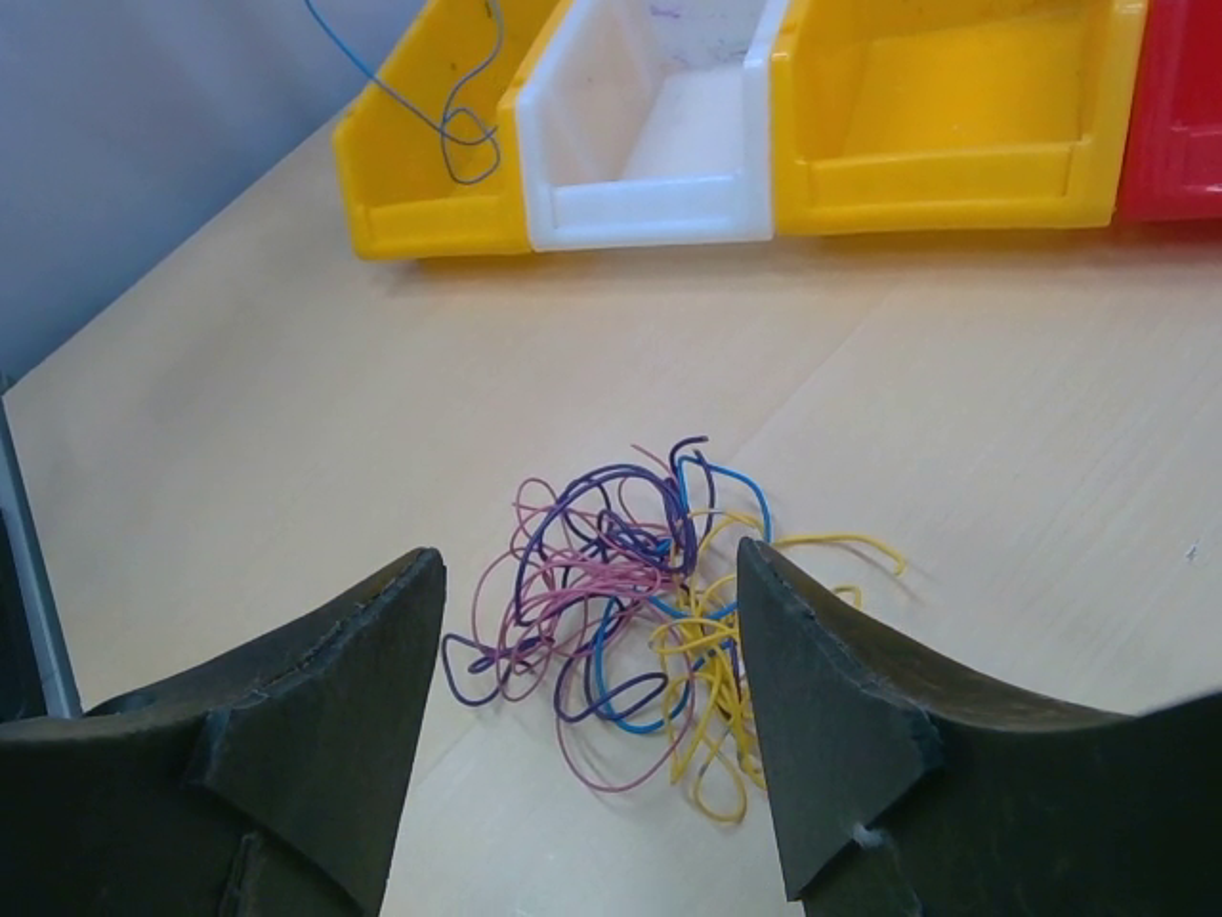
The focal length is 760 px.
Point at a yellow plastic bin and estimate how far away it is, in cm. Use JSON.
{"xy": [936, 113], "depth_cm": 34.7}
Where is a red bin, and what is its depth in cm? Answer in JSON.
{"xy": [1173, 161], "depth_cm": 24.0}
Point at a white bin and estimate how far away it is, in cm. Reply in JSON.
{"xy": [642, 104], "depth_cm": 42.8}
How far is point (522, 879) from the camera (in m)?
0.235
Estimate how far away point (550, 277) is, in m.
0.390
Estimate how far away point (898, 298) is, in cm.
30.2
